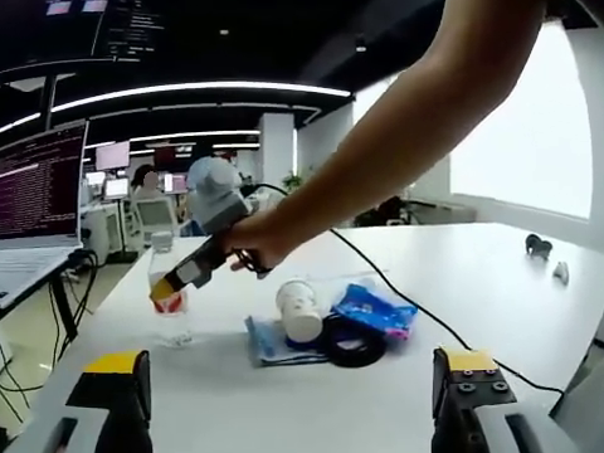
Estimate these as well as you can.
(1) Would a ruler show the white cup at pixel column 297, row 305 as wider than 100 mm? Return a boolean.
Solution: false
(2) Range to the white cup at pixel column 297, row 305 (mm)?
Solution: around 376 mm
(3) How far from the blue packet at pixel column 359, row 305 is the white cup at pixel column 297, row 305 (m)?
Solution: around 0.117 m
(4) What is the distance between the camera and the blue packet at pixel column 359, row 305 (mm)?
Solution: around 424 mm
